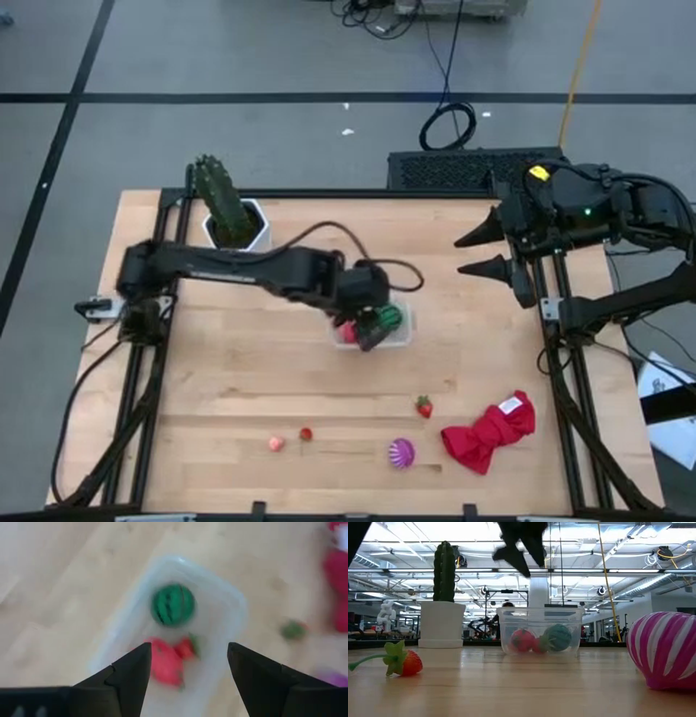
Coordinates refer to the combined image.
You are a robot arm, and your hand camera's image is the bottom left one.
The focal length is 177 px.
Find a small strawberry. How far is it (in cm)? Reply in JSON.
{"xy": [186, 648], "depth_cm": 24.1}
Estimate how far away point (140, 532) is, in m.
0.283
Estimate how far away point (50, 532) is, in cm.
26.8
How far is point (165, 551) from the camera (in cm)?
28.3
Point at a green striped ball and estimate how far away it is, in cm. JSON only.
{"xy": [173, 604], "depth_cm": 21.3}
